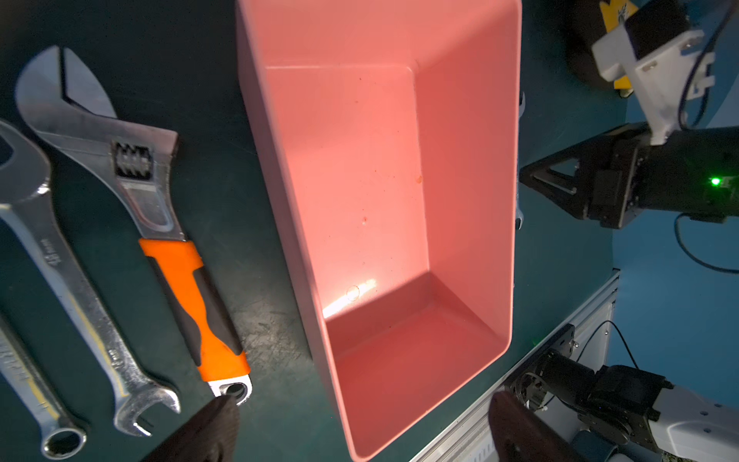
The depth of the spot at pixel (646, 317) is 543 mm.
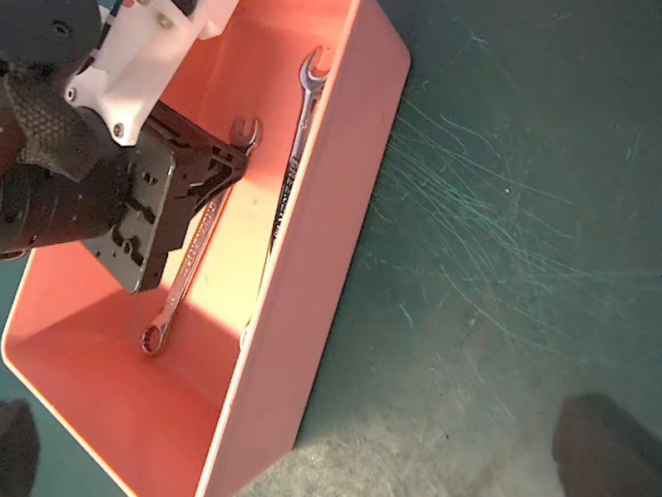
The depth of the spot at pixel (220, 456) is 240 mm.
